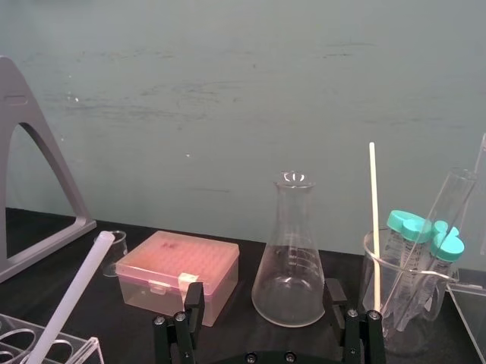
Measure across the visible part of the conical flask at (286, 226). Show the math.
Physical size ≈ 15.8 cm
Endpoints: (285, 172), (288, 327)
Size in pixels = √((288 - 285)² + (327 - 172)²) = 155 px
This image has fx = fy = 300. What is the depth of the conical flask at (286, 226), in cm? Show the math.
Distance from the camera = focal length × physical size / size in pixels = 300 × 15.8 / 155 = 30.6 cm
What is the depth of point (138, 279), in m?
0.32
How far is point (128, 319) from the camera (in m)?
0.32
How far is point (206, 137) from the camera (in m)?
0.72
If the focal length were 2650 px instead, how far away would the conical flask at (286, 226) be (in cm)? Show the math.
Distance from the camera = focal length × physical size / size in pixels = 2650 × 15.8 / 155 = 270.1 cm
